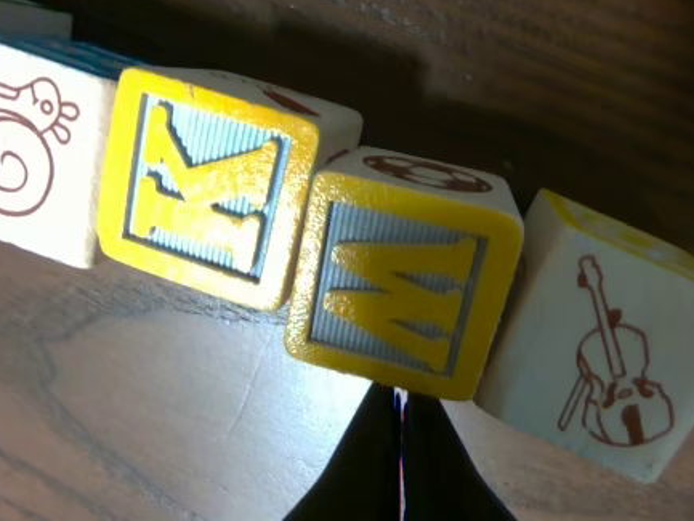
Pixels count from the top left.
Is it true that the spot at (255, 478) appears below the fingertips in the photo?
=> Yes.
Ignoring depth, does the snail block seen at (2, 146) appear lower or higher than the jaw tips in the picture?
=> The snail block seen at (2, 146) is higher in the picture.
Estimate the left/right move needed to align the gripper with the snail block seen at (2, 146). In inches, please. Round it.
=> My estimate is 2in left.
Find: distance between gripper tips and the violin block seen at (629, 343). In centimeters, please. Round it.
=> It measures 5cm.
